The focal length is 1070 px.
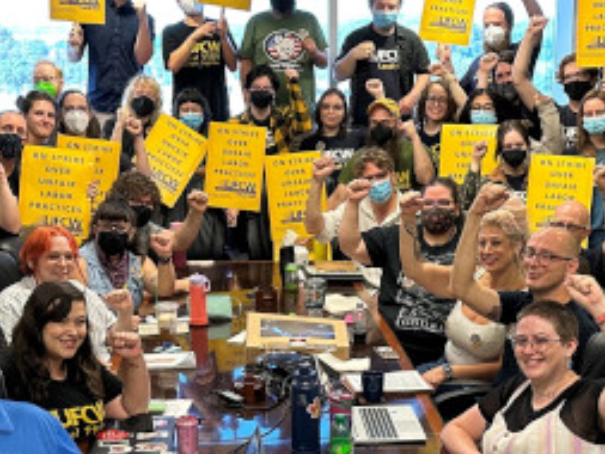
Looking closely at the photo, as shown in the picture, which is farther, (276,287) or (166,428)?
(276,287)

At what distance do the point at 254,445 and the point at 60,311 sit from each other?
72cm

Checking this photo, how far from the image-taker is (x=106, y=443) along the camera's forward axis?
3.35 meters

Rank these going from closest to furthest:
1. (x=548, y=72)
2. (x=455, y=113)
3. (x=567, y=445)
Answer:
(x=567, y=445) < (x=455, y=113) < (x=548, y=72)

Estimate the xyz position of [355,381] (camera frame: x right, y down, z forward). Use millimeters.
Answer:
(193, 555, 3920)

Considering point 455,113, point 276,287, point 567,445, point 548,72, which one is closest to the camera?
point 567,445

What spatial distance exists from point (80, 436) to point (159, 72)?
254 inches

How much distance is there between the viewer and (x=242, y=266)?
5774mm

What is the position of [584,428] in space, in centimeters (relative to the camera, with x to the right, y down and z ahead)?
(86, 61, 329)

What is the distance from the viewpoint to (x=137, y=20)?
779 cm

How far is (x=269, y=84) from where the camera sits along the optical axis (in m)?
6.38

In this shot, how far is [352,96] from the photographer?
7.60 meters

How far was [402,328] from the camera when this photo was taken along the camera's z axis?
15.7 feet

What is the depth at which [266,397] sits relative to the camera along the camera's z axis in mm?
3762

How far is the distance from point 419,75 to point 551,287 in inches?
155

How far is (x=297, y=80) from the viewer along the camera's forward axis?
23.7 feet

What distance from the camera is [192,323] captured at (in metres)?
4.70

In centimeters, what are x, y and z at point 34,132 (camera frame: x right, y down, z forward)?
(-147, -52, 590)

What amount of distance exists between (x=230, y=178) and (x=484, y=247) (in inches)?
71.6

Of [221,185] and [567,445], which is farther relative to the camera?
[221,185]

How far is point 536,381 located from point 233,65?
455 cm

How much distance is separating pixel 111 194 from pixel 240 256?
188 cm

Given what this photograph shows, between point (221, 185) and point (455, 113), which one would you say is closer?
point (221, 185)
